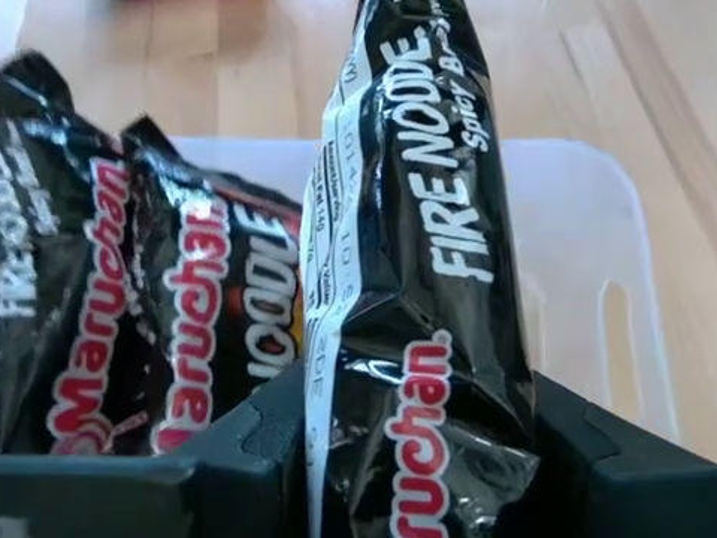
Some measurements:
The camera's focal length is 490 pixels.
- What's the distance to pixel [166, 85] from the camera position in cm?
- 30.0 cm
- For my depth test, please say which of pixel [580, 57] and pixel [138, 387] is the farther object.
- pixel [580, 57]
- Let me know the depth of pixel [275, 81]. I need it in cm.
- 29.4 cm
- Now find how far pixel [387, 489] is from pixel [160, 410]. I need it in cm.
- 7.9 cm
